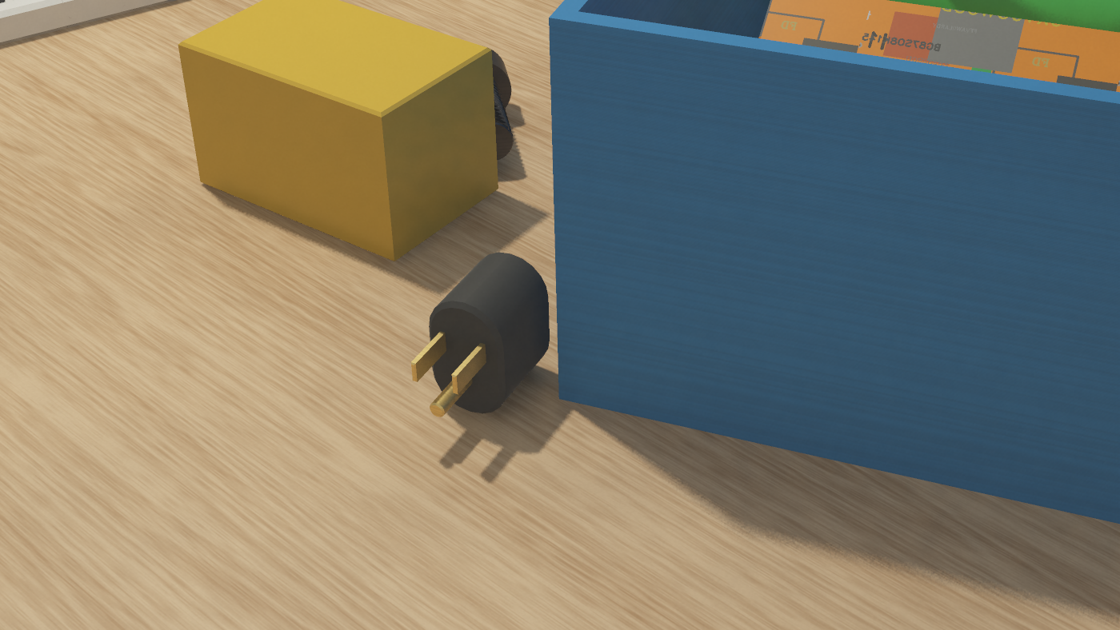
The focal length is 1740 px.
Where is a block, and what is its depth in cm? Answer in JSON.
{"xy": [343, 119], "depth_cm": 53.9}
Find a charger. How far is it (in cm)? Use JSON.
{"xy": [486, 335], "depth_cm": 47.5}
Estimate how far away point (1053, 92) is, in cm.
39.4
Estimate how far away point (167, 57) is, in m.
0.683
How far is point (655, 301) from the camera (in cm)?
46.7
